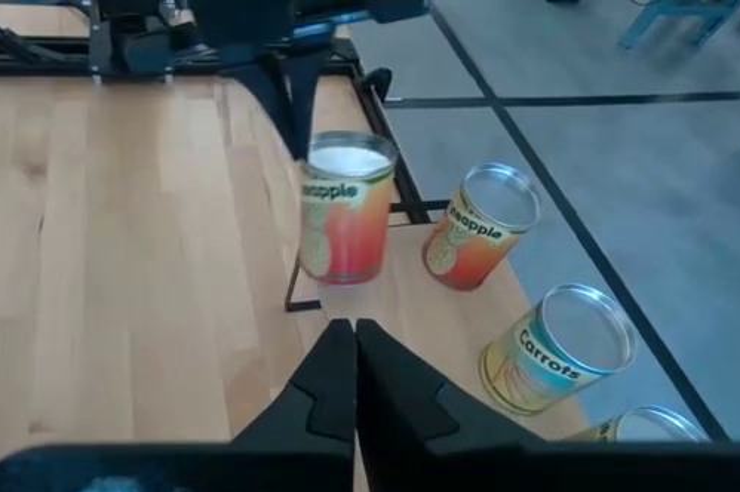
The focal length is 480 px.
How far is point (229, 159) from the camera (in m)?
0.70
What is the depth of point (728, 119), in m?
2.55
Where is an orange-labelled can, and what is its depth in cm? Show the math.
Position in the image: (491, 214)
Edge pixels: (445, 282), (518, 172)
Size in the image = √((518 − 445)² + (282 − 172)²) = 132 px
Real size ≈ 11.3 cm
Distance from the camera = focal length × real size / size in the image = 480 × 11.3 / 132 = 41.1 cm
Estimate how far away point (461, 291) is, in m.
0.45
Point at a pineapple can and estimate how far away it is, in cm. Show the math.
Position in the image: (353, 156)
Edge pixels: (334, 283), (354, 132)
Size in the image = √((354 − 334)² + (283 − 132)²) = 152 px
Real size ≈ 11.1 cm
Distance from the camera = focal length × real size / size in the image = 480 × 11.1 / 152 = 35.1 cm
